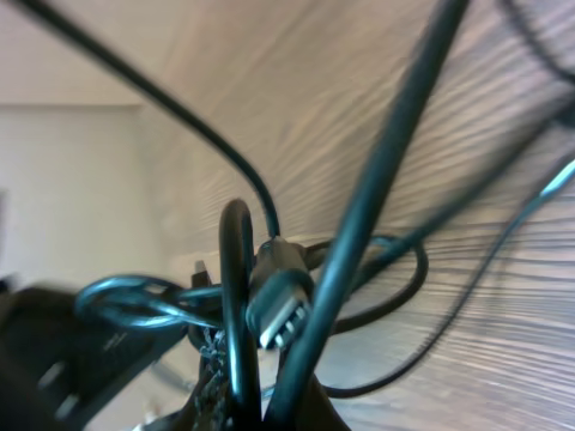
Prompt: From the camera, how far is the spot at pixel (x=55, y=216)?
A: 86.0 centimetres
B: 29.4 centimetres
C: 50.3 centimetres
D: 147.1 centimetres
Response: A

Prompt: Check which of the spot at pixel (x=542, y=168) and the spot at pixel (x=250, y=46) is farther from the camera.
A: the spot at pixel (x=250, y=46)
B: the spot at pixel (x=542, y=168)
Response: A

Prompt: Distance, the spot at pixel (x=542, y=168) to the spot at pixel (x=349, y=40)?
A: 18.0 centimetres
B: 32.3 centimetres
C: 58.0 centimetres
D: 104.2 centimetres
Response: A

